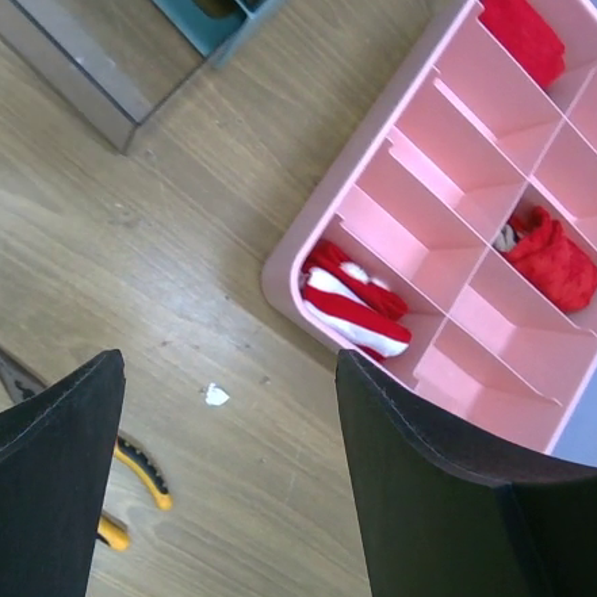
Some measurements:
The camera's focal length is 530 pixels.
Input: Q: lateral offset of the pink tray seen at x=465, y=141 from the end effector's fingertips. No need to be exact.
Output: Approximately 16 centimeters right.
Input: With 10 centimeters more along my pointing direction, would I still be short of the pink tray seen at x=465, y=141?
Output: Yes.
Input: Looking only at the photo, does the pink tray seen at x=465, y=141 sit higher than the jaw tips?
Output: Yes.
